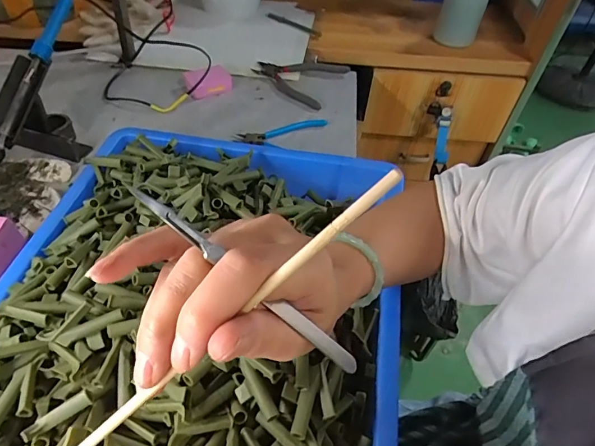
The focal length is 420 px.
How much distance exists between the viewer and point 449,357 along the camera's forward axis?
1.278m

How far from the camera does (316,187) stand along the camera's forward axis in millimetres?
552

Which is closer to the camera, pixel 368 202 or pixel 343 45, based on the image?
pixel 368 202

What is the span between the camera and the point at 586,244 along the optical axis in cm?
25.9

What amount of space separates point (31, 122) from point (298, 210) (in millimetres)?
438

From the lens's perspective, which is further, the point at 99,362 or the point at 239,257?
the point at 99,362

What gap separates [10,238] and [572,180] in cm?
51.9

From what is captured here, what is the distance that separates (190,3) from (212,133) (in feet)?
1.669

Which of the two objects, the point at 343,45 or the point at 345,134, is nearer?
the point at 345,134

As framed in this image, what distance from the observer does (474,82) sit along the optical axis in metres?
0.907

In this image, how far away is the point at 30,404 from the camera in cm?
29.1

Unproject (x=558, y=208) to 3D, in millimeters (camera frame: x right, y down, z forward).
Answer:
(166, -9, 278)

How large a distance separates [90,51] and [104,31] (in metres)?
0.052

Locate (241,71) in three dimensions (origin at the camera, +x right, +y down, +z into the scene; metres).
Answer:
(-0.113, -0.303, 0.842)

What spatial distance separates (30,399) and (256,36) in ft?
2.494

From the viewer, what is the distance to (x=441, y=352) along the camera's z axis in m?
1.293

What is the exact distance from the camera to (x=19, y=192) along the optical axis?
0.559 meters

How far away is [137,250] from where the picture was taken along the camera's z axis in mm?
177

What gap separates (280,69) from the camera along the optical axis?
0.839 m

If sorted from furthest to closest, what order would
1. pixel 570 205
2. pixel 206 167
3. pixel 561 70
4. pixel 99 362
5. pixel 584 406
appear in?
pixel 561 70 > pixel 206 167 > pixel 99 362 > pixel 570 205 > pixel 584 406

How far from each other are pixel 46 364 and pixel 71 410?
6.0 cm

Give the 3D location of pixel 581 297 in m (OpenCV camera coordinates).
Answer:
(0.174, 0.046, 0.268)

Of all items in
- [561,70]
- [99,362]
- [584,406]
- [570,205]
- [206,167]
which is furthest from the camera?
[561,70]
